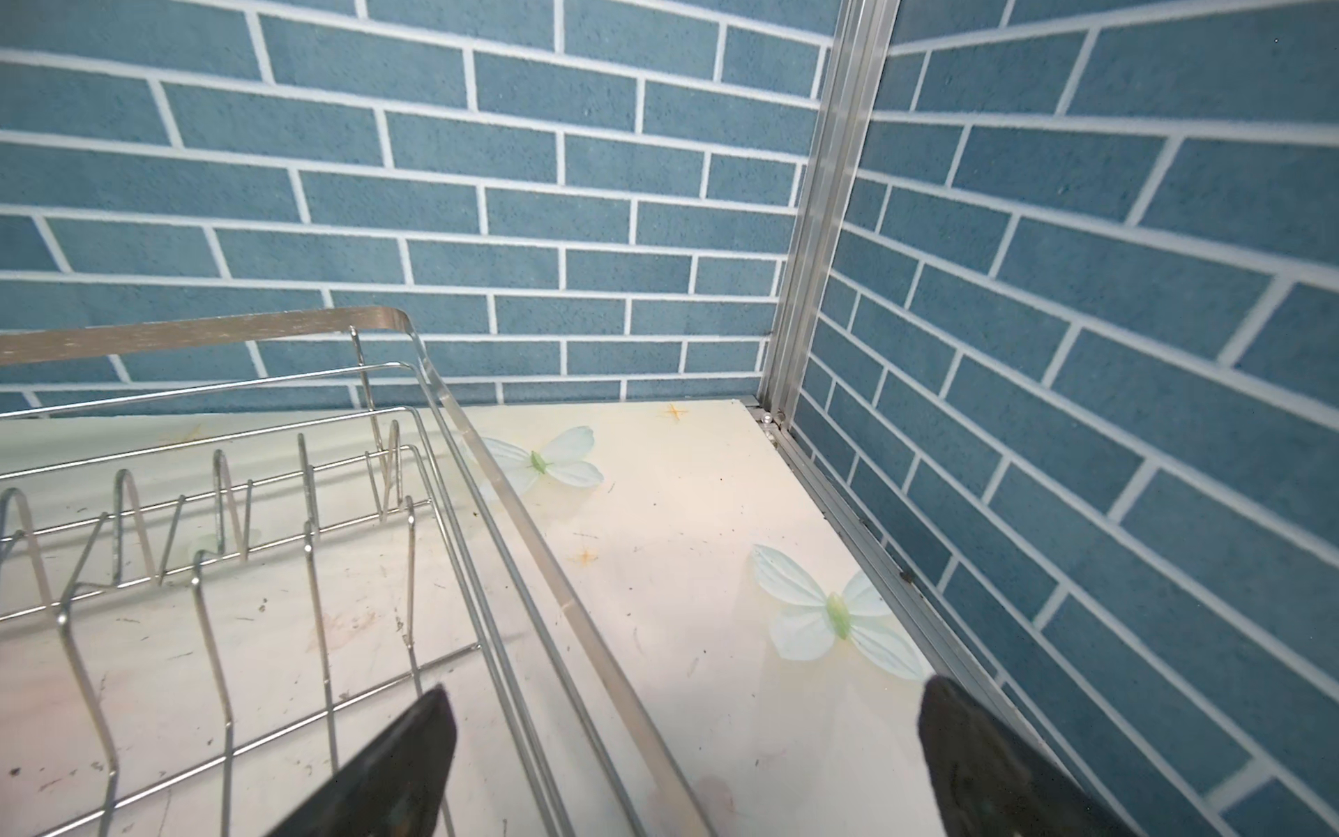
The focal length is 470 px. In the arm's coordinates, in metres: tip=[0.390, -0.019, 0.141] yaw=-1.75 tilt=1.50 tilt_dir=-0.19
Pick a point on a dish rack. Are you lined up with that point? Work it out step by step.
Dish rack: pixel (216, 559)
Spot straight below the gripper: below the picture
Error right in the picture ~ -0.250 m
Error up in the picture ~ 0.145 m
Picture right, in the arm's axes = (cos(yaw), sin(yaw)) = (cos(-1.75), sin(-1.75)) = (-0.178, -0.984)
Picture up, in the arm's axes = (-sin(yaw), cos(yaw)) = (0.984, -0.178)
Move = error right * picture right + error up * picture up = -0.250 * (-0.178, -0.984) + 0.145 * (0.984, -0.178) = (0.187, 0.220) m
Goal = tip + move = (0.390, -0.019) + (0.187, 0.220) = (0.577, 0.201) m
Length of the move = sqrt(0.187**2 + 0.220**2) = 0.289 m
Lined up (within 0.02 m)? 0.289 >= 0.02, so no
